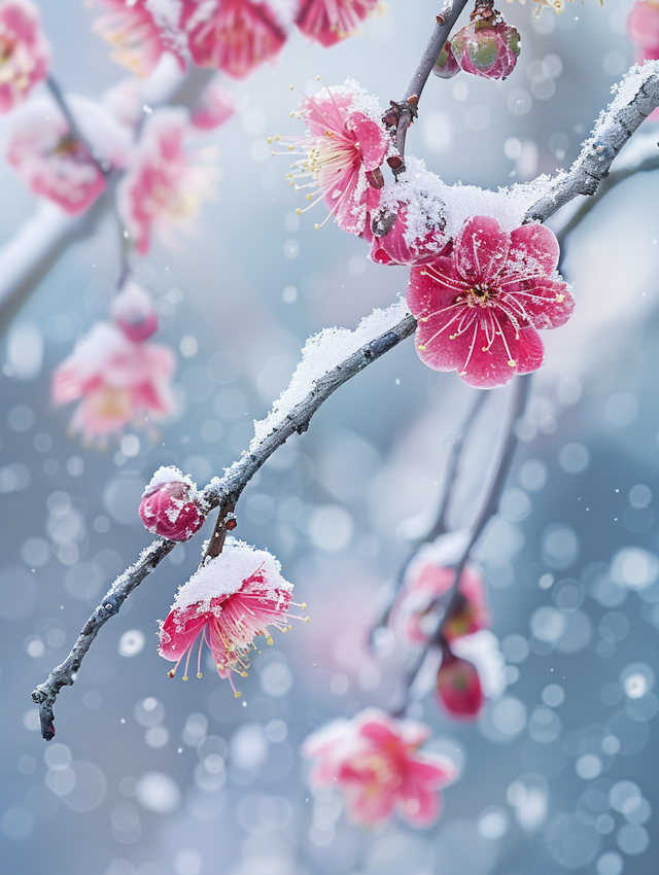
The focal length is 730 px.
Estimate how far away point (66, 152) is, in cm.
17.3
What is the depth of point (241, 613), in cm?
12.3
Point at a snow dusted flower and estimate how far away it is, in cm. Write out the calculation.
Pixel: (489, 303)
Opposite edges: (440, 369), (543, 226)
Apparent span = √((543 − 440)² + (369 − 226)²) = 176 px
Physical span ≈ 2.8 cm
Depth = focal length × physical span ÷ apparent span = 730 × 2.8 ÷ 176 = 11.6 cm
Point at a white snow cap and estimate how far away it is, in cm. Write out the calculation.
Pixel: (230, 575)
Opposite edges: (176, 593), (277, 561)
Apparent span = √((277 − 176)² + (593 − 561)²) = 106 px
Physical span ≈ 1.7 cm
Depth = focal length × physical span ÷ apparent span = 730 × 1.7 ÷ 106 = 11.7 cm
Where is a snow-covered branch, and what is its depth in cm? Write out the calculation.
Pixel: (270, 434)
Opposite edges: (35, 700), (400, 302)
Apparent span = √((400 − 35)² + (700 − 302)²) = 540 px
Physical span ≈ 8.4 cm
Depth = focal length × physical span ÷ apparent span = 730 × 8.4 ÷ 540 = 11.4 cm
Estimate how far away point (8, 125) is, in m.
0.174
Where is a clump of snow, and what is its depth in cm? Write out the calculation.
Pixel: (323, 362)
Opposite edges: (249, 445), (404, 301)
Apparent span = √((404 − 249)² + (445 − 301)²) = 212 px
Physical span ≈ 3.7 cm
Depth = focal length × physical span ÷ apparent span = 730 × 3.7 ÷ 212 = 12.7 cm
